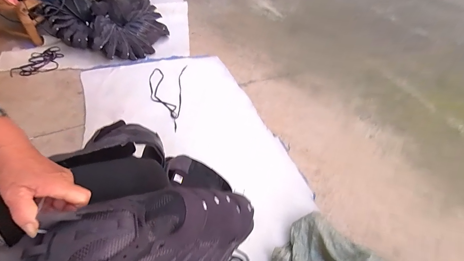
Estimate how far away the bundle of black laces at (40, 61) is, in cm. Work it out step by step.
Endpoints: (9, 72), (64, 55)
True size ≈ 33.2 cm
Size in pixels = √((64 − 9)² + (72 − 55)²) = 58 px
Focal length ≈ 240 px
Distance from the camera = focal length × true size / size in pixels = 240 × 33.2 / 58 = 137.4 cm
